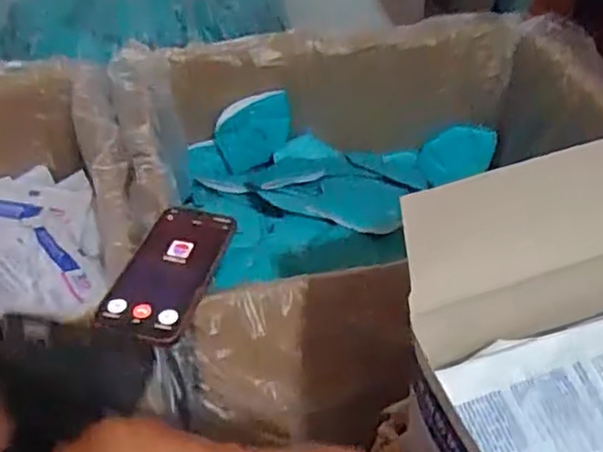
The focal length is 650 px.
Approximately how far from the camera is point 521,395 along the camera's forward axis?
39.1 cm

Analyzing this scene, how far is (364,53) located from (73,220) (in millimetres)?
455

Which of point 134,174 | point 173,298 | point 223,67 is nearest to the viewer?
point 173,298

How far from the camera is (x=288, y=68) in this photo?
35.33 inches

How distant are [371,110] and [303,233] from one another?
0.30 m

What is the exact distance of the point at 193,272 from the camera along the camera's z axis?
56.8 centimetres

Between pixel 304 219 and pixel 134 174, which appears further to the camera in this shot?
pixel 304 219

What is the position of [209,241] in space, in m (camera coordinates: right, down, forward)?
(-0.085, 0.014, 0.601)

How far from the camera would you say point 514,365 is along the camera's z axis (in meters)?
0.40

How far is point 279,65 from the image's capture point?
889 millimetres

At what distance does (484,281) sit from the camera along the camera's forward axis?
1.238 feet

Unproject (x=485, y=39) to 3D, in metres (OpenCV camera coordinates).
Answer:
(0.269, -0.272, 0.954)

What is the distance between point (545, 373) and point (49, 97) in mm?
671

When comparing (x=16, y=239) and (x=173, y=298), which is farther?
(x=16, y=239)

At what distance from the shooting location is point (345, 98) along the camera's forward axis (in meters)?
0.96

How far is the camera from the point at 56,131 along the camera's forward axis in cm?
84.3

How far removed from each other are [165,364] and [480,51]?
0.67m

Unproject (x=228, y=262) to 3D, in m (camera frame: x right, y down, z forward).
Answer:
(-0.078, 0.040, 0.700)

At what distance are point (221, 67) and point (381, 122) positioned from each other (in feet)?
0.90

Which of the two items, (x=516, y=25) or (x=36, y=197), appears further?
(x=516, y=25)

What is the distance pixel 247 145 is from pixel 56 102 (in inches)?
10.46

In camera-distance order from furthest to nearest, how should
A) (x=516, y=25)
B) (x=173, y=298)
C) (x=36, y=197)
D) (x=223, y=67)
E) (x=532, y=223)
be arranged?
1. (x=516, y=25)
2. (x=223, y=67)
3. (x=36, y=197)
4. (x=173, y=298)
5. (x=532, y=223)

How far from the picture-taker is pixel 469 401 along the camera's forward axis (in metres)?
0.39
